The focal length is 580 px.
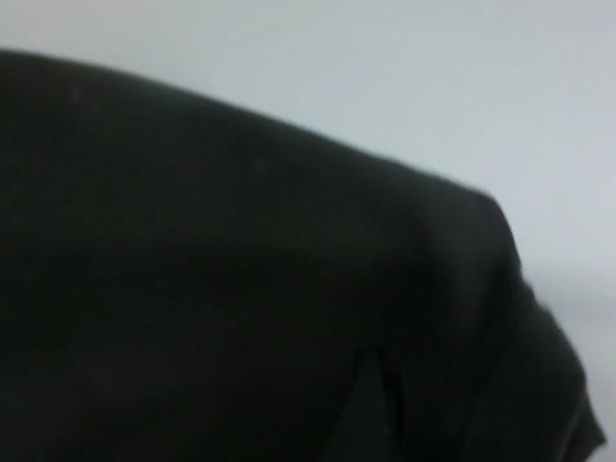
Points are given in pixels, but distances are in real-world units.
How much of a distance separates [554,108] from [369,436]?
126 millimetres

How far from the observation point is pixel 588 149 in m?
0.167

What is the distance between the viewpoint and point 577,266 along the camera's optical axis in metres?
0.168

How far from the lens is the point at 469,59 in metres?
0.171

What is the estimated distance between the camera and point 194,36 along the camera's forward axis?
0.181 m

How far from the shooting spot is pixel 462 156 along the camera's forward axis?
0.565 feet

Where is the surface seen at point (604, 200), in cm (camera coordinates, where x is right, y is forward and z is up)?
(8.6, 16.6, 0.9)

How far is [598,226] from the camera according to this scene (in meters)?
0.166

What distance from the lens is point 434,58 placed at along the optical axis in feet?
0.566

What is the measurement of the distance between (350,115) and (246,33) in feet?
0.132

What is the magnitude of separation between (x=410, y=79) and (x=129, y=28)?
0.086 meters

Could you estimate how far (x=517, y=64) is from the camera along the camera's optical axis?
17.0 centimetres

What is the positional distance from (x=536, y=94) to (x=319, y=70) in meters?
0.064

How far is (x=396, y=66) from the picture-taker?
0.174 metres

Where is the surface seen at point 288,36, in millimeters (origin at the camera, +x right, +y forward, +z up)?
(-6, 178, 59)

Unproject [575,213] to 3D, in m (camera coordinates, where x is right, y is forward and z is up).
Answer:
(0.078, 0.167, 0.005)

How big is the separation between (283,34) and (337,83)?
0.86 inches

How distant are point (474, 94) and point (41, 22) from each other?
13.3 centimetres
